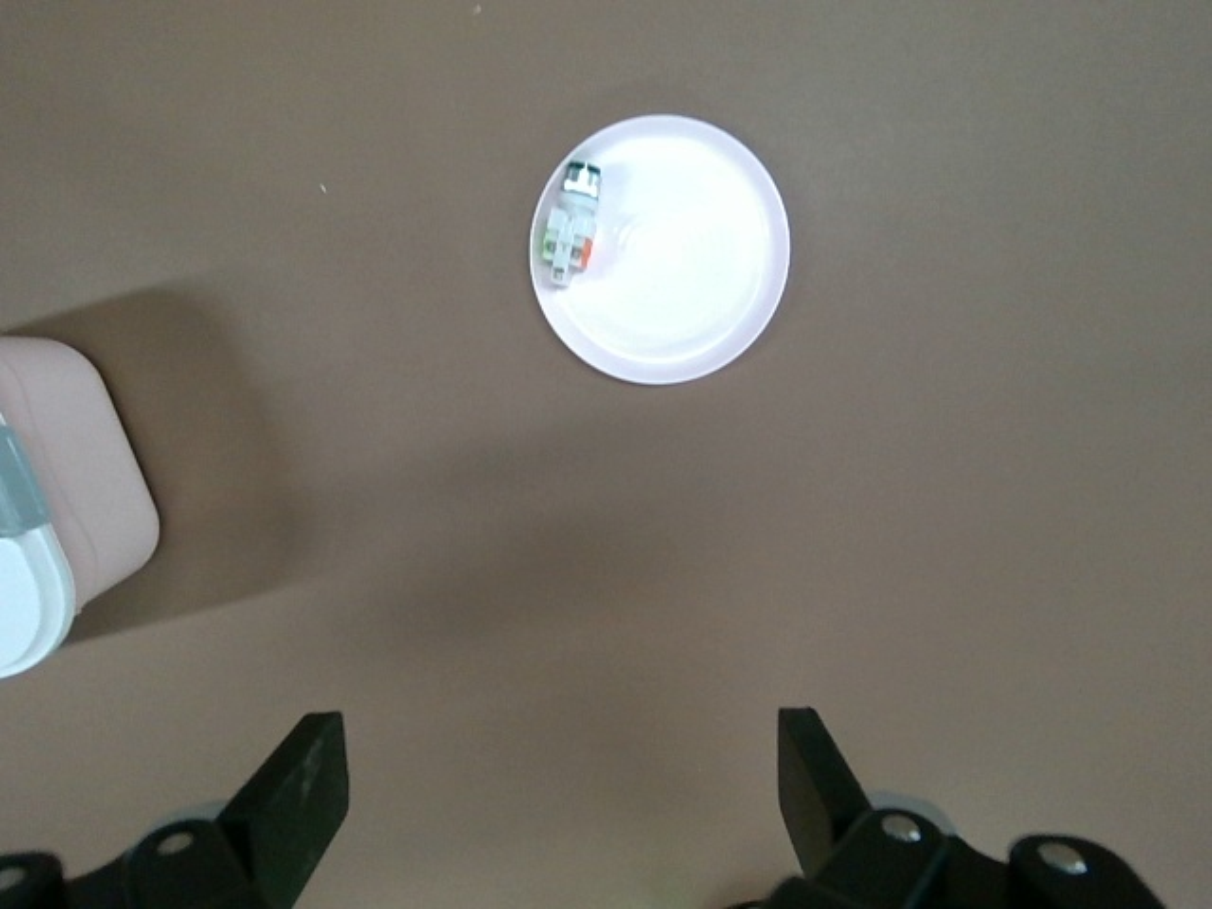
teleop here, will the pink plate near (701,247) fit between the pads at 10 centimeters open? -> nope
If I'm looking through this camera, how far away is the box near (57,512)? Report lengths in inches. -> ~18.6 inches
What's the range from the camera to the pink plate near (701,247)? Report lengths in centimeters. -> ~53.1 centimeters
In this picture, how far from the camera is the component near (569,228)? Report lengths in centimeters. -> ~50.0 centimeters
